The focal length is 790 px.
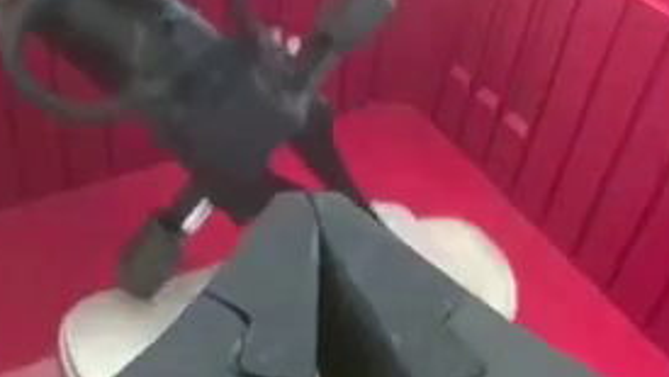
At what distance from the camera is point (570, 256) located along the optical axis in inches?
22.10

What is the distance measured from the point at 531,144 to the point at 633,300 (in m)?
0.12

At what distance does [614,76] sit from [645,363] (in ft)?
0.57

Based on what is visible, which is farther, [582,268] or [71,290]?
[582,268]

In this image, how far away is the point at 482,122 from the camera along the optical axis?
1.964ft

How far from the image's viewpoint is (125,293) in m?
0.38

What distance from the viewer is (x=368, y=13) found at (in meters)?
0.36

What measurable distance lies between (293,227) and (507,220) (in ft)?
1.67

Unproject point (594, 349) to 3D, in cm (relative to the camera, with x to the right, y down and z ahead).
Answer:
(15.7, 9.7, 51.8)

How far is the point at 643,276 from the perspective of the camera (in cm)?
51.4

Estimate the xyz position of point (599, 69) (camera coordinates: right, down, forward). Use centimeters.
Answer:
(15.8, -7.3, 49.4)

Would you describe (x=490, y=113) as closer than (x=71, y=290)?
No

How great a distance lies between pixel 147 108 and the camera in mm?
344

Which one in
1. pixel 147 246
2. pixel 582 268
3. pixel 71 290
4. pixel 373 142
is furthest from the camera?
pixel 373 142

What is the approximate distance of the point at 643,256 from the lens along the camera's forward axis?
0.51 metres

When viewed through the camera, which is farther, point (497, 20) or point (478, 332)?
point (497, 20)

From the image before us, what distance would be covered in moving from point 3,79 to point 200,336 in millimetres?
449

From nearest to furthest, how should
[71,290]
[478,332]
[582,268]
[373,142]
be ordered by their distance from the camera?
[478,332], [71,290], [582,268], [373,142]

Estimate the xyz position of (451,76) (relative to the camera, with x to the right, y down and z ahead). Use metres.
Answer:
(0.088, -0.087, 0.617)

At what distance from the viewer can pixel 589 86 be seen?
19.79 inches

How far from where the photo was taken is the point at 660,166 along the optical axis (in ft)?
1.57

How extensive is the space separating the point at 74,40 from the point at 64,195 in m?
0.23

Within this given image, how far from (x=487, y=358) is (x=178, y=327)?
2.6 cm
